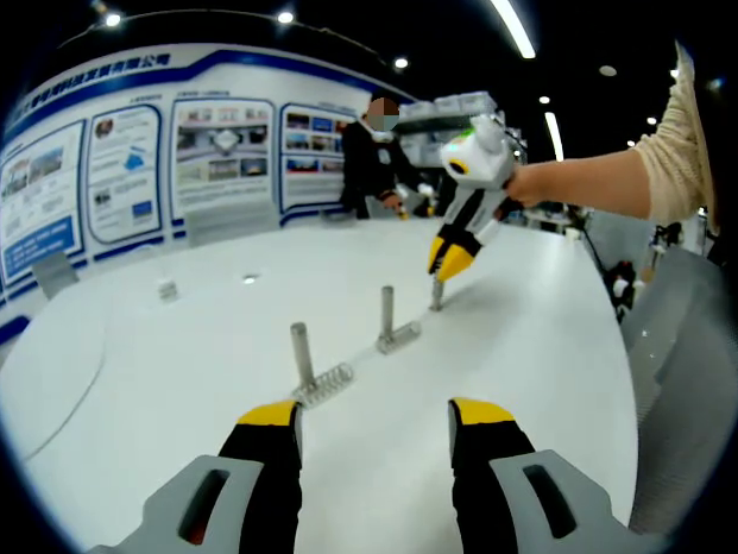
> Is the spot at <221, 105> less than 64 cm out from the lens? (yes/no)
No.
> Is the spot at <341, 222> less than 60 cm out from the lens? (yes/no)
No.
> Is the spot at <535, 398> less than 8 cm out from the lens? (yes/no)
No.
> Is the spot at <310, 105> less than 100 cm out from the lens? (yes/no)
No.
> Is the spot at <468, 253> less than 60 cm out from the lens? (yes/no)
Yes.
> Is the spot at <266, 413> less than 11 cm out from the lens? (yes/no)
Yes.
